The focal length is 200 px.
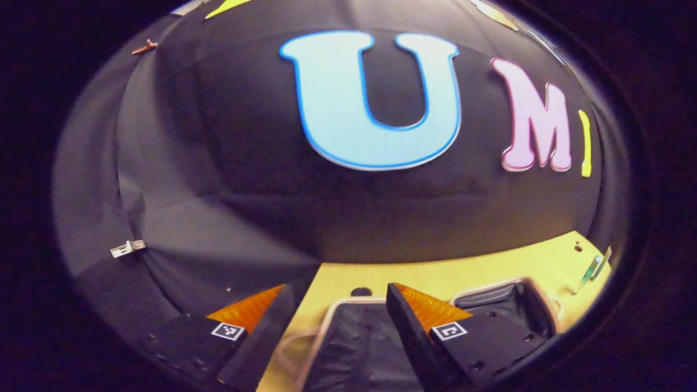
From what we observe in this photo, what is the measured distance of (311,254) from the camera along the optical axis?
516 mm

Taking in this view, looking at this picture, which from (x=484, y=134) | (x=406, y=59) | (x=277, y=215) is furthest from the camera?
(x=277, y=215)

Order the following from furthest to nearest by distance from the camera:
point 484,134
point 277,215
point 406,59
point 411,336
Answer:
point 277,215 → point 484,134 → point 406,59 → point 411,336

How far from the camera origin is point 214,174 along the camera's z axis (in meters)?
0.35

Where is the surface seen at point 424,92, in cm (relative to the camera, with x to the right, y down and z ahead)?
(12.6, -19.1, 25.7)

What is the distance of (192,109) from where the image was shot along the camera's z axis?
0.28 metres

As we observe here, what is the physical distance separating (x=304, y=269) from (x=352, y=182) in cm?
36.3

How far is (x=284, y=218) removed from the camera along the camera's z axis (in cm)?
41.8

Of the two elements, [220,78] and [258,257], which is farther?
[258,257]

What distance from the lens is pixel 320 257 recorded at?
523mm

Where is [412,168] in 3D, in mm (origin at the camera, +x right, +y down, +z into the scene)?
(112, -55, 324)

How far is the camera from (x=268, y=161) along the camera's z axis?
13.08 inches

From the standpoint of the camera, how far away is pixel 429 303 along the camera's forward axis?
99mm

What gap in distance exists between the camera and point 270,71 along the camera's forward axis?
0.800 ft

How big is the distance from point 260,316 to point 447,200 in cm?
38.6

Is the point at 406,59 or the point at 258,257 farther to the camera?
the point at 258,257

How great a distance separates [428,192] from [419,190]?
2.1 cm

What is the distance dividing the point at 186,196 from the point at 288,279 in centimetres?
38.9

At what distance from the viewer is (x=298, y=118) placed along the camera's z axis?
28.7 cm

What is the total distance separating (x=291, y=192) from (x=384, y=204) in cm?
18.7

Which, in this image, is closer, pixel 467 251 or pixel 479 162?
pixel 479 162

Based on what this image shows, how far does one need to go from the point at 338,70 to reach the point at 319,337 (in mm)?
510

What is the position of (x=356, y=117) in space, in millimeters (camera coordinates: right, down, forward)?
(13, -139, 279)
